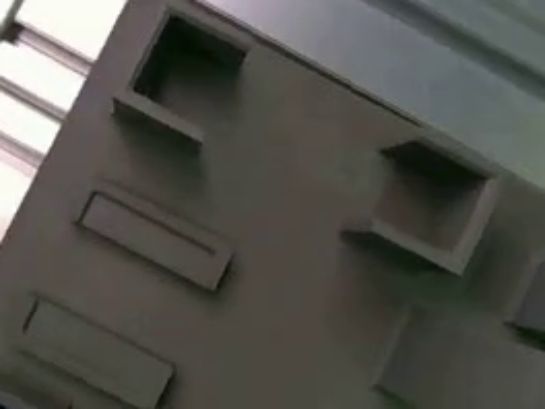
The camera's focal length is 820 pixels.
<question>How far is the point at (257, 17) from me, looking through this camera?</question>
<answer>Approximately 31 centimeters.</answer>
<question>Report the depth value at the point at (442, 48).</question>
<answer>Approximately 32 centimeters.</answer>
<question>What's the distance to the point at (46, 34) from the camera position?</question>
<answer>Approximately 29 centimeters.</answer>
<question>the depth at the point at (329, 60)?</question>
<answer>Approximately 31 centimeters.</answer>
